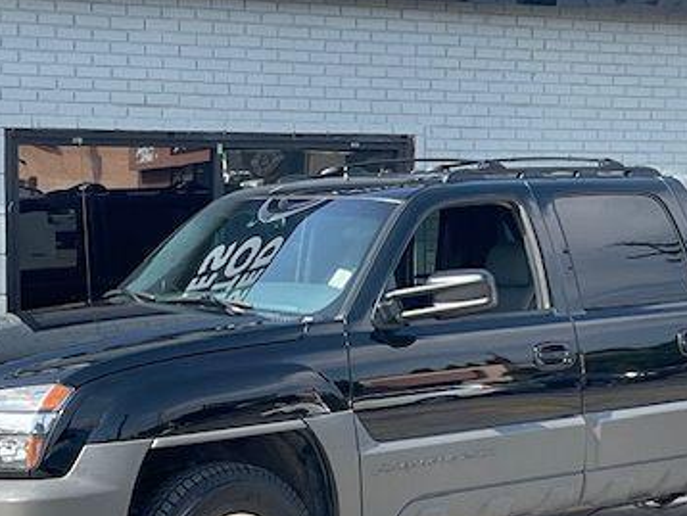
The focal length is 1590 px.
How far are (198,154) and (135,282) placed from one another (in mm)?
2641

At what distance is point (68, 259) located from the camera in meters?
9.73

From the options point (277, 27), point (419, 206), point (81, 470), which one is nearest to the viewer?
point (81, 470)

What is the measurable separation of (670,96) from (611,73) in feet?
1.78

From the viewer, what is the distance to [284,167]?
33.9 feet

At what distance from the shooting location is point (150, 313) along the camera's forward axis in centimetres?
667

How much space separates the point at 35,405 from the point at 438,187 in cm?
218

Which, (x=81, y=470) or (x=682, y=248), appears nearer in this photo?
(x=81, y=470)

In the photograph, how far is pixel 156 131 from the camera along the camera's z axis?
32.4ft

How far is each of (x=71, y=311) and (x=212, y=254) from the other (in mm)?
714

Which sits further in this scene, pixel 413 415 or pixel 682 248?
pixel 682 248

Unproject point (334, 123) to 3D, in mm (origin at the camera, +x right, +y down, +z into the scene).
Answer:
(-57, -884, 10432)

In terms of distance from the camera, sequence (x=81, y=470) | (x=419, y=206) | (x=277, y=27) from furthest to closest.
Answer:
1. (x=277, y=27)
2. (x=419, y=206)
3. (x=81, y=470)

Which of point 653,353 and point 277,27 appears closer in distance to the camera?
point 653,353

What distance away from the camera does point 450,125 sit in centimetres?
1081

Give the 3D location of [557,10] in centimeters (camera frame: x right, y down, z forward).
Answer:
(150, -173, 1108)

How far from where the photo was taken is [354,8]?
1047 cm

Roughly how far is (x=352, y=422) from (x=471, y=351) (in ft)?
2.24

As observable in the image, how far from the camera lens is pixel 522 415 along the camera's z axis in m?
6.82

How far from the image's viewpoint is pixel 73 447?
5.68 metres

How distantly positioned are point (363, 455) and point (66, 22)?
4.34 m

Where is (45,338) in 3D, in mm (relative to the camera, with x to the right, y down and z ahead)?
(-1180, 319, 6279)

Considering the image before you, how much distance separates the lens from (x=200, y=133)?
32.8 feet
